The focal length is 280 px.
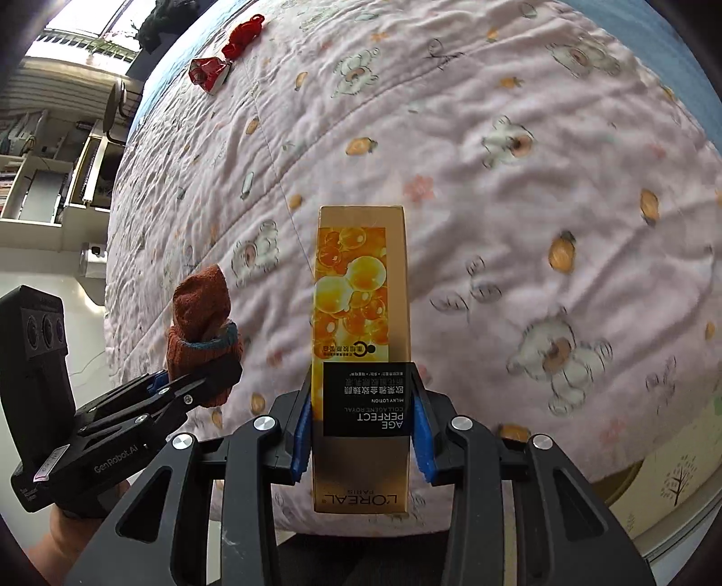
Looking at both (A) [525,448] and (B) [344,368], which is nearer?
(A) [525,448]

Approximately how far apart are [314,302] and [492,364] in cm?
9.8

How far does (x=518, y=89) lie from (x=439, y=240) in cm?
12.3

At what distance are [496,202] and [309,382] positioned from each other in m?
0.130

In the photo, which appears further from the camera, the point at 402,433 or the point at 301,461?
the point at 402,433

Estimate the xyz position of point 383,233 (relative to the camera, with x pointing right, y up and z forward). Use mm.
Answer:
(10, 28, 108)

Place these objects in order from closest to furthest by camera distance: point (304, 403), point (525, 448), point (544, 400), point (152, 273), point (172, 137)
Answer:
1. point (525, 448)
2. point (304, 403)
3. point (544, 400)
4. point (152, 273)
5. point (172, 137)

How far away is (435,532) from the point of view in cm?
16.0

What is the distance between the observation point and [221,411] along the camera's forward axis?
0.241 m

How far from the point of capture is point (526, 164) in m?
0.120

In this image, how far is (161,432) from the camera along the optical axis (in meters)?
0.090

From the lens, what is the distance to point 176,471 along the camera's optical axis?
0.052 meters

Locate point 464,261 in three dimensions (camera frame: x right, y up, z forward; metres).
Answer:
(0.056, 0.022, 0.140)

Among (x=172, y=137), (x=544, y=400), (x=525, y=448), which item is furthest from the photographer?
(x=172, y=137)

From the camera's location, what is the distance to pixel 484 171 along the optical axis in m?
0.132

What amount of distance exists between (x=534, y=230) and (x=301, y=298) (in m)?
0.155

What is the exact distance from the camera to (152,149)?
409mm

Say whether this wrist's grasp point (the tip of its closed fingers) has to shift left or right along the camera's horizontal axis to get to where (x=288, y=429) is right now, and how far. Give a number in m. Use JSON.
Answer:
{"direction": "left", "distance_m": 0.023}

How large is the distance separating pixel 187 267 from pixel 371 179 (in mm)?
233

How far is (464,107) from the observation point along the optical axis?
0.136 metres

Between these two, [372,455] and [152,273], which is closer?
[372,455]

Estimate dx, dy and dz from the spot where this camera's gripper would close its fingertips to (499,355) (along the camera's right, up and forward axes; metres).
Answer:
(0.073, 0.009, 0.002)

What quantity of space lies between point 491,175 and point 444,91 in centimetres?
7.5

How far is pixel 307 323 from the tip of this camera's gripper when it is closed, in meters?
0.075

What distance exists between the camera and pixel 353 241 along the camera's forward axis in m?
0.108

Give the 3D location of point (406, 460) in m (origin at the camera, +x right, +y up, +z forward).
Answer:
(0.018, -0.059, 0.092)

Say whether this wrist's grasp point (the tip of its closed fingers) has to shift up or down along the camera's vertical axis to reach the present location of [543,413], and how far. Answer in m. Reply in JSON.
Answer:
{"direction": "down", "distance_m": 0.024}
